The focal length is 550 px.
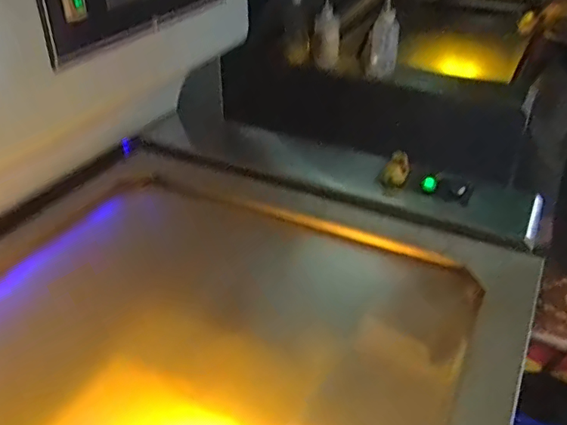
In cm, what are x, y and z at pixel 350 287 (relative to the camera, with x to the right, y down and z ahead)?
(14.1, 15.8, 115.7)

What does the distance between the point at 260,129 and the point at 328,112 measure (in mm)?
253

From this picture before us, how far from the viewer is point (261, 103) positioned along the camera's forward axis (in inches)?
71.29

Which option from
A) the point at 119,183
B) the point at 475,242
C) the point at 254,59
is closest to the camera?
the point at 475,242

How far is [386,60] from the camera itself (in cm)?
159.8

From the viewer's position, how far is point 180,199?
1.246m

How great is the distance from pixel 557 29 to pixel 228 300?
54.69 inches

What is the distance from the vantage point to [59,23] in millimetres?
728

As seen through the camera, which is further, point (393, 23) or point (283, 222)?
point (393, 23)

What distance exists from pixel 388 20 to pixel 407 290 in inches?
32.88

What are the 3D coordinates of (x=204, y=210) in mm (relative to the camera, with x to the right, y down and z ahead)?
(-179, -5, 1246)

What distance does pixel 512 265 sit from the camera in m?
0.956

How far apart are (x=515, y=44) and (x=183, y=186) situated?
1622mm

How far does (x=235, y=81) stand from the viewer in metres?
1.797

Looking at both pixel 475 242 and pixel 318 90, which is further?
pixel 318 90

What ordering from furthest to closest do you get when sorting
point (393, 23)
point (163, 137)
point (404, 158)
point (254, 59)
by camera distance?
point (254, 59), point (393, 23), point (163, 137), point (404, 158)

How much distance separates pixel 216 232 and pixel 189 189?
119 mm

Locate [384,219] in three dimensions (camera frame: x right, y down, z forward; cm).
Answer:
(19.7, 1.3, 107.2)

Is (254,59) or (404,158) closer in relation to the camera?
(404,158)

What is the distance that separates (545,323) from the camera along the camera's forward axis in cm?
151.0

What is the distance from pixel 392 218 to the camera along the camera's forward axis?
41.78 inches

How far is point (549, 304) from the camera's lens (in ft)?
5.065

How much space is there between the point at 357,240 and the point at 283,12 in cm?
83.6
